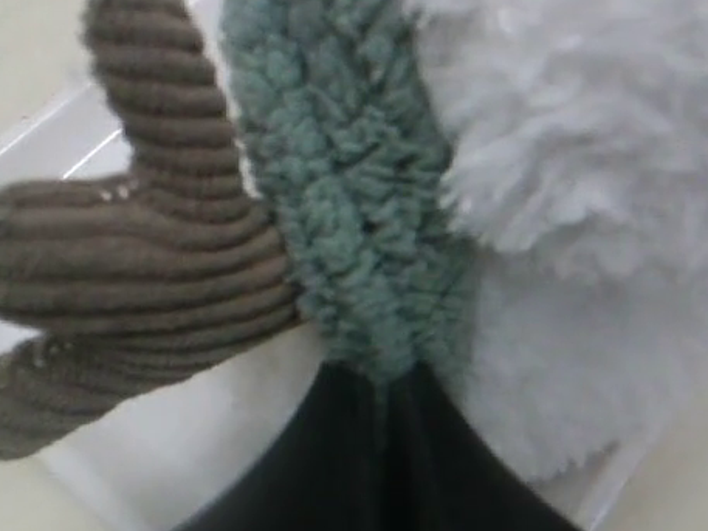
1. If you measured from the camera, would the point at x=313, y=502 or the point at x=521, y=335 be closer?
The point at x=313, y=502 is nearer.
2. What's the depth to the point at x=442, y=443? No need to be exact.
It's roughly 4 in from the lens.
3. How far is the point at x=313, y=502 located from the point at x=27, y=133? No need to be exact.
I get 8 in.
4. Quick one: depth of the point at x=329, y=460? No need to be exact.
Its depth is about 3 in.
5. What distance separates the point at x=250, y=195 from the point at x=521, y=335? No need to be exact.
Approximately 2 in.
6. Give the depth of the point at x=27, y=133 relative to the camera. No need to be exact.
9 in, roughly.
